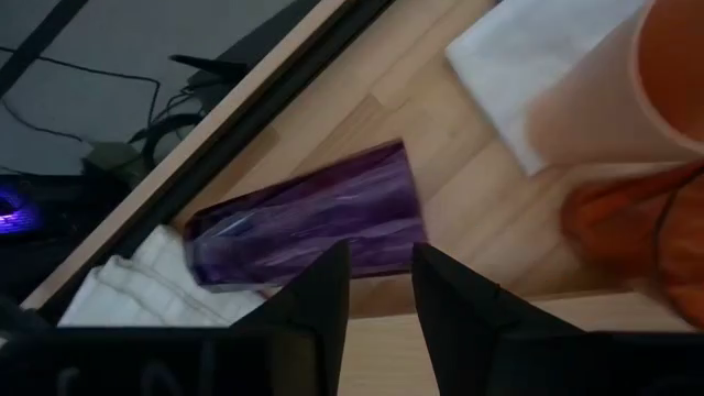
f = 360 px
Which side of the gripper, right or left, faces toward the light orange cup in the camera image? right
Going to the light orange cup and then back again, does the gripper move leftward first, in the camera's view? no
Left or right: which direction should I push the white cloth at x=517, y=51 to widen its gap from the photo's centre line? right
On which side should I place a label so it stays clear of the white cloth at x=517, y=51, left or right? left
